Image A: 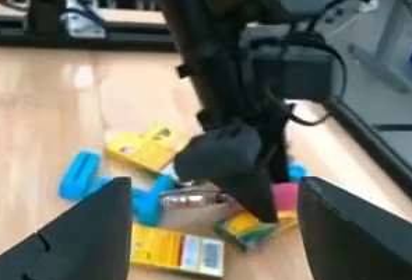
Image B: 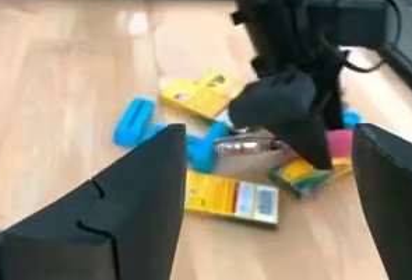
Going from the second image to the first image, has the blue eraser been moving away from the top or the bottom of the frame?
The top
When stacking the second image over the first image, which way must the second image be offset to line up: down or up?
Down
